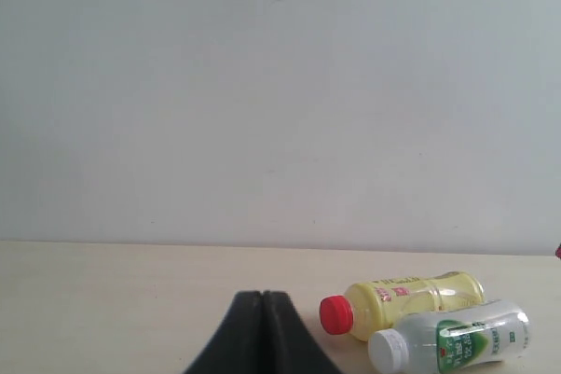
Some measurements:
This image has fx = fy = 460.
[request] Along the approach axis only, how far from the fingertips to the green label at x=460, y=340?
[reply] About 27.1 cm.
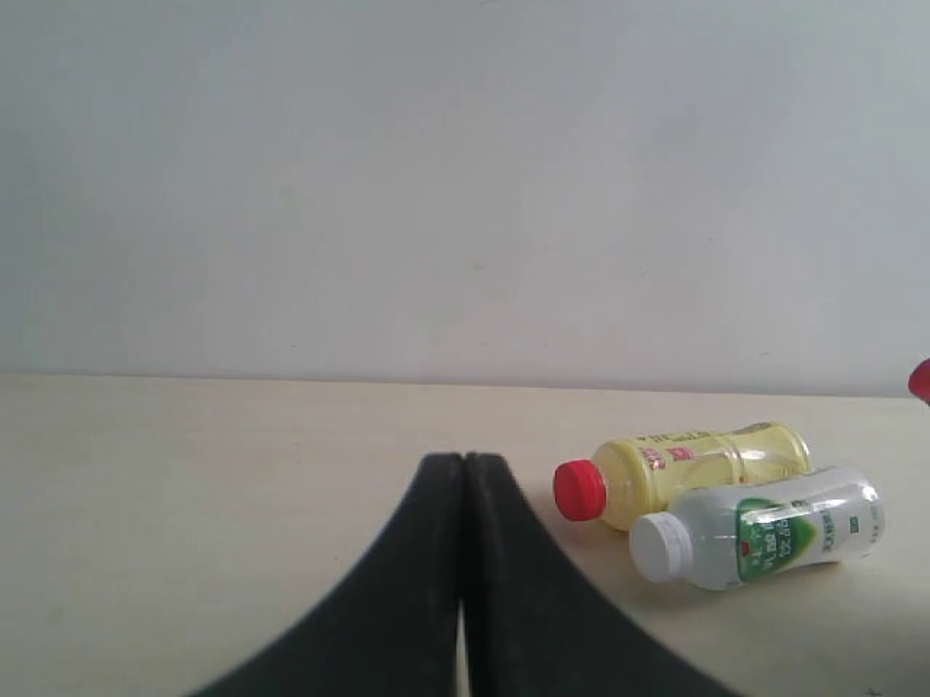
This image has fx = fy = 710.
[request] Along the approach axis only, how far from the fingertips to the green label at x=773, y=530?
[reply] About 27.1 cm.
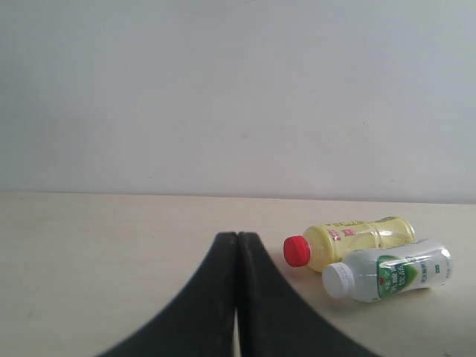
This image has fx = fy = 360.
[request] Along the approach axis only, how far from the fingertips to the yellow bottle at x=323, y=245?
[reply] About 31.8 cm.
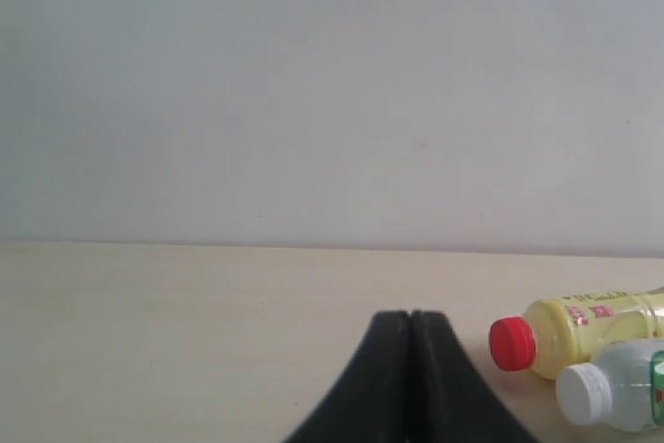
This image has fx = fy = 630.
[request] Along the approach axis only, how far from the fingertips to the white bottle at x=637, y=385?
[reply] About 26.0 cm.
